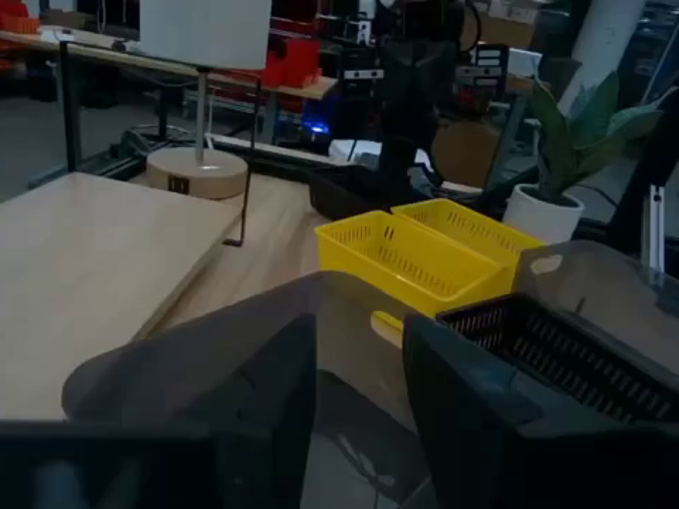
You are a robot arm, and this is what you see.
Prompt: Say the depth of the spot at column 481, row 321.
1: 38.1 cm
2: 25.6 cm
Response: 1

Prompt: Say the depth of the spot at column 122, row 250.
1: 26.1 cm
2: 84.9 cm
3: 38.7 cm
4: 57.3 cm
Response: 3

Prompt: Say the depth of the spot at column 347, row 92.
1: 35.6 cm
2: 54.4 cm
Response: 2

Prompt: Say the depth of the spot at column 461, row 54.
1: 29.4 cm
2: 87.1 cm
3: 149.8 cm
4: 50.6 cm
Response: 4

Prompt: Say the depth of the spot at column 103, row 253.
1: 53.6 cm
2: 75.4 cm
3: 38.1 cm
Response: 3

